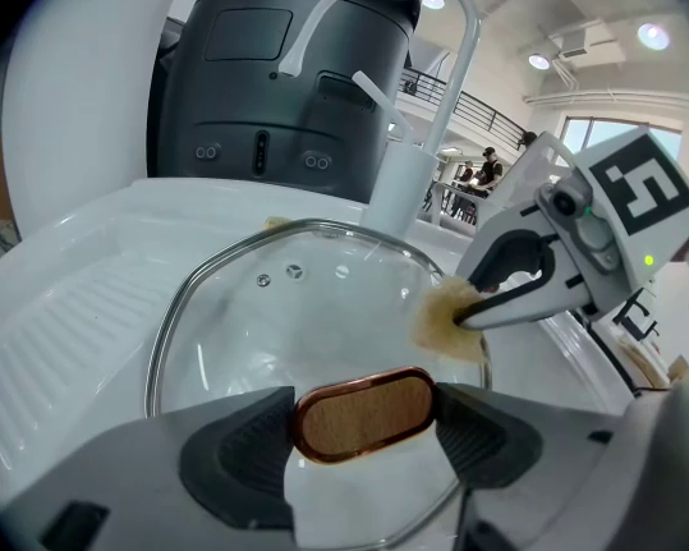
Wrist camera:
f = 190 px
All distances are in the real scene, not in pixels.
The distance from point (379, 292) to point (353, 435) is 0.162 m.
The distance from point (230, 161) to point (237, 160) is 0.014 m.
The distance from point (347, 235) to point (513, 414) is 0.192 m.
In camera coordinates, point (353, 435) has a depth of 0.063 m.
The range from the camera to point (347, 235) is 0.203 m.
